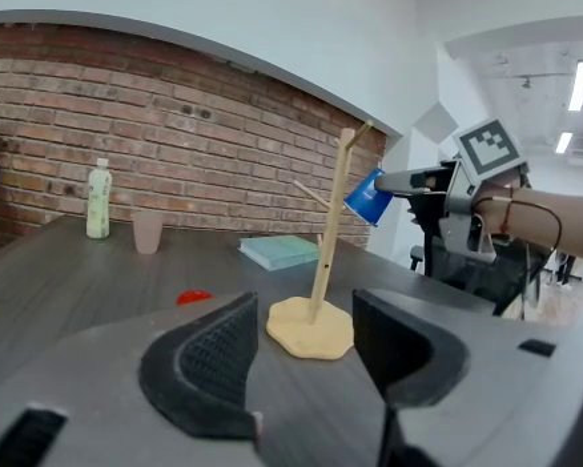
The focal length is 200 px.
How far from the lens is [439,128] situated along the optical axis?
3.250ft

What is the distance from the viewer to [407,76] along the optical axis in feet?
2.961

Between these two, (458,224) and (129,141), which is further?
(129,141)

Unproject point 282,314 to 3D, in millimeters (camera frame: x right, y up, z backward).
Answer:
(-16, -147, -363)

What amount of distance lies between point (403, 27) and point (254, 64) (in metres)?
1.178

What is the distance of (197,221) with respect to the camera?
75.9 cm

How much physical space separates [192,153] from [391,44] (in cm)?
128.3

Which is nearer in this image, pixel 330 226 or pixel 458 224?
pixel 458 224

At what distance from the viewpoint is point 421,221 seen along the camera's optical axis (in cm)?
26.0

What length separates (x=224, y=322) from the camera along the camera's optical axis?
0.290 ft

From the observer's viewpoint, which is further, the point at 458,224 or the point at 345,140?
the point at 345,140

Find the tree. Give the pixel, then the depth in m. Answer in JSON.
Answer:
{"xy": [328, 246], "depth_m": 0.312}

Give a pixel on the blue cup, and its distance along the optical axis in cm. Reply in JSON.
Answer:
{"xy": [366, 196], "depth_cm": 27.8}

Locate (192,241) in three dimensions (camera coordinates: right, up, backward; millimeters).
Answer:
(-326, -34, -639)

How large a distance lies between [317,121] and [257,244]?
2.175 ft

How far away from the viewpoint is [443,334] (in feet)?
0.190

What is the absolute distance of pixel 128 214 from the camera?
0.626 m

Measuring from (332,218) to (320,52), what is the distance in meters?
0.806

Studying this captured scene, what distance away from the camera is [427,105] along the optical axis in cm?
84.8
